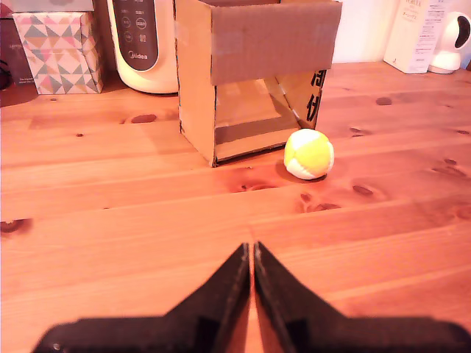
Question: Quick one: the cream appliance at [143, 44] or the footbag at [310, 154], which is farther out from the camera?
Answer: cream appliance

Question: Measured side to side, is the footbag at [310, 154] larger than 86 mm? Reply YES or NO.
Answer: NO

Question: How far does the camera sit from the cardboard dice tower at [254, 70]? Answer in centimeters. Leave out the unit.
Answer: 36.2

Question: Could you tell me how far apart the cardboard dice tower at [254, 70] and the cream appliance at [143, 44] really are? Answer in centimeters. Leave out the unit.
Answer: 22.8

